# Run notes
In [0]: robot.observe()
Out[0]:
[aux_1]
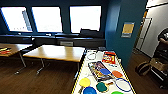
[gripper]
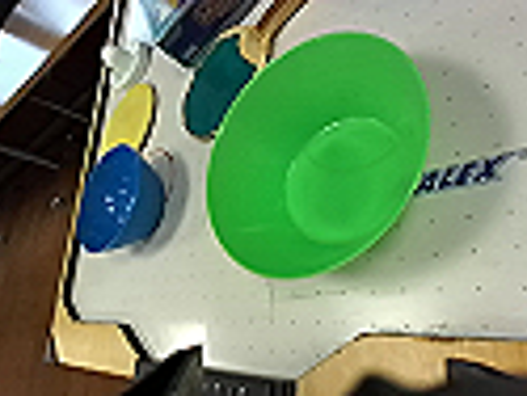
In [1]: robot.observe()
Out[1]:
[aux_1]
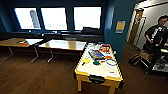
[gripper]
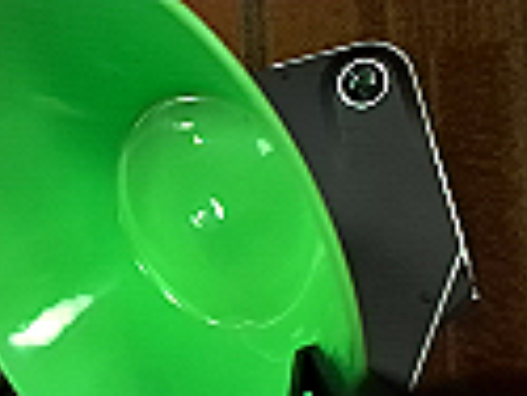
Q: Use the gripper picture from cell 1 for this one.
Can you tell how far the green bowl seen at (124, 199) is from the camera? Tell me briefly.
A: Approximately 0.183 m.
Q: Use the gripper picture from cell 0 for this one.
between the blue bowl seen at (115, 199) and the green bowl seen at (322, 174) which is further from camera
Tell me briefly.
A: Farther: the blue bowl
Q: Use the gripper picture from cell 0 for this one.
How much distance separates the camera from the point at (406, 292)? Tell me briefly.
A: 0.289 m from the camera.
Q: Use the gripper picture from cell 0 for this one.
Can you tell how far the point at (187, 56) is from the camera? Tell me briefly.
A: Depth: 0.556 m.
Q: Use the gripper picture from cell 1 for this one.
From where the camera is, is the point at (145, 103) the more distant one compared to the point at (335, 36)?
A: no
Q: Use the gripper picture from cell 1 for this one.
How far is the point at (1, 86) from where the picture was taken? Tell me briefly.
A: Looks like 0.147 m.
